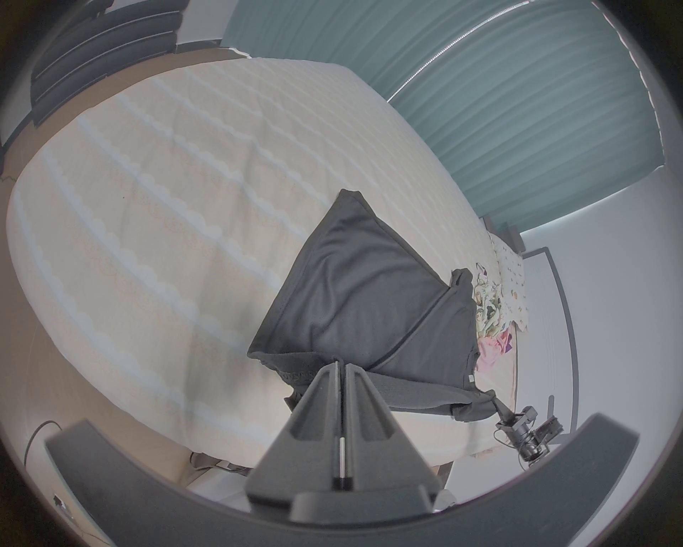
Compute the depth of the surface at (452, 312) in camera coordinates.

roughly 43.0cm

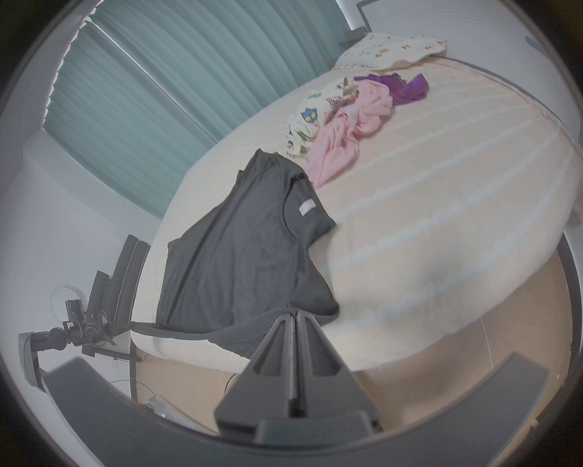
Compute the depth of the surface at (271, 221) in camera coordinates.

roughly 31.1cm

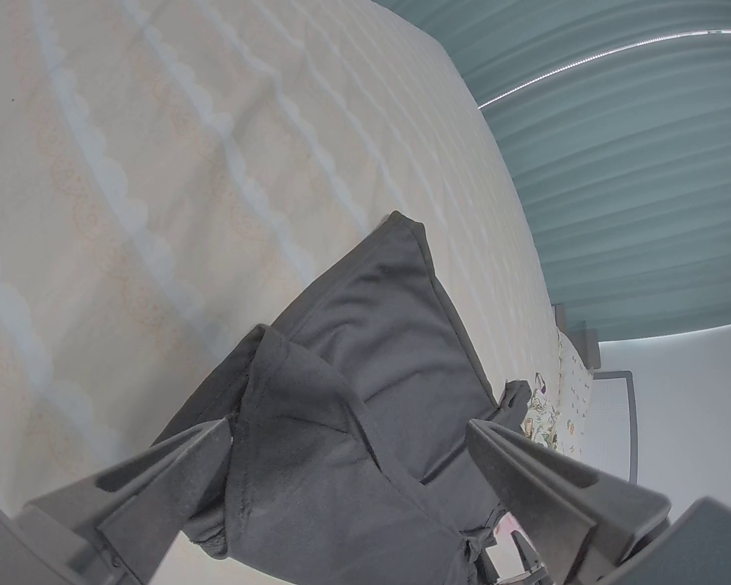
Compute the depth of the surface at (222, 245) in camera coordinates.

roughly 13.7cm

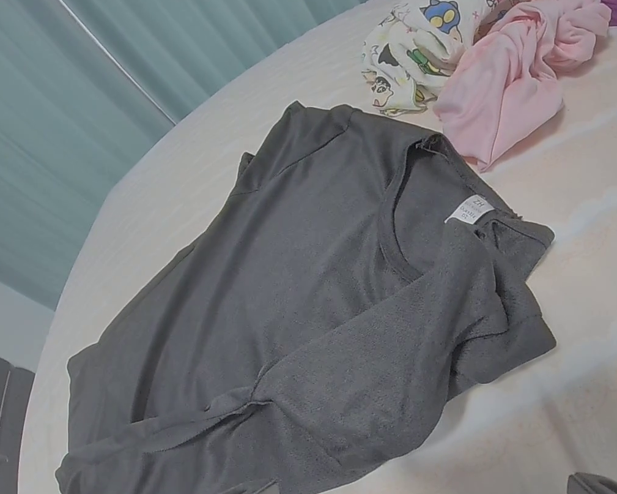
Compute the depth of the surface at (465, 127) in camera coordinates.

roughly 22.3cm

